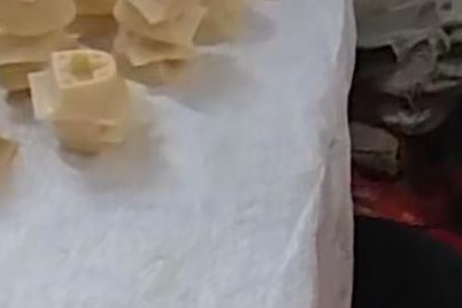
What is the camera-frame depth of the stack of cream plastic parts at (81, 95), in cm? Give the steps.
Opposite edges: (82, 47), (82, 154)
Real span across the view ≈ 5.3 cm
Span in the image = 154 - 47 = 107 px
Focal length ≈ 880 px
Depth = focal length * real span / span in the image = 880 * 5.3 / 107 = 43.6 cm
